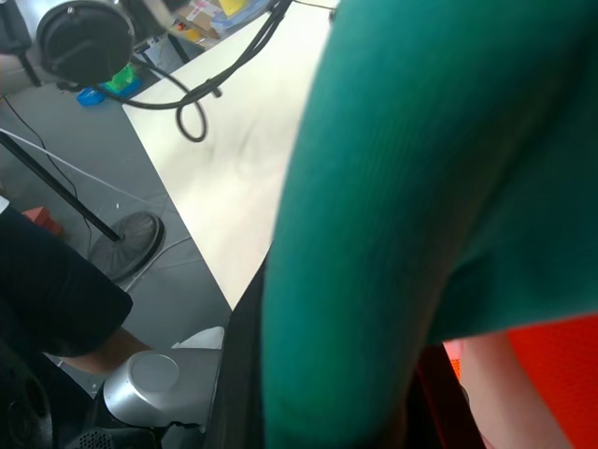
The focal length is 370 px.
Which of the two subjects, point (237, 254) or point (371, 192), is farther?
point (237, 254)

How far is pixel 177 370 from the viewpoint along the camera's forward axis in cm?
37.6

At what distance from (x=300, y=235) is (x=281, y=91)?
45.3 centimetres

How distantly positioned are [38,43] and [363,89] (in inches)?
12.12

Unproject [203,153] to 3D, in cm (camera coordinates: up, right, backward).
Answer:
(8.6, -11.2, -45.4)

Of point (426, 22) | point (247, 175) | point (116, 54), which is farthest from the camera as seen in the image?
point (247, 175)

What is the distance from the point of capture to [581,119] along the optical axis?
0.053 meters

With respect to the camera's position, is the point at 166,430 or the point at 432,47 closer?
the point at 432,47

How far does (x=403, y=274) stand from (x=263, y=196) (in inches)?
12.24

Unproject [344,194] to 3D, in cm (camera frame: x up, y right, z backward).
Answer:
(0.4, 0.7, -4.9)

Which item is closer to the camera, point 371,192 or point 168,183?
point 371,192

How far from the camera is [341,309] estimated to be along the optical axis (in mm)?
51

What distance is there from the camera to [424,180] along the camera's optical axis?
49 millimetres

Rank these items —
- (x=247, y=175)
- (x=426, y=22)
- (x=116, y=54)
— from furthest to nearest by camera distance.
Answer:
(x=247, y=175)
(x=116, y=54)
(x=426, y=22)

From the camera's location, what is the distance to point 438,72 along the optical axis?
0.161 ft

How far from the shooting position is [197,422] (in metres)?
0.376

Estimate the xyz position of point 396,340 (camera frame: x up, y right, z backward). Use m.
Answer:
(-0.017, 0.015, -0.054)

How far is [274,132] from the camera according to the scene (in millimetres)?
421

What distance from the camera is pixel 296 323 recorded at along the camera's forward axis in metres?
0.054

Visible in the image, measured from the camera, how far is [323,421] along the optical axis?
2.13 inches

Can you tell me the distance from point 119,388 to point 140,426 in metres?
0.042

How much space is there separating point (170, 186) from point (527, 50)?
1.399 ft

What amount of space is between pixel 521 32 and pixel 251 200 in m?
0.322
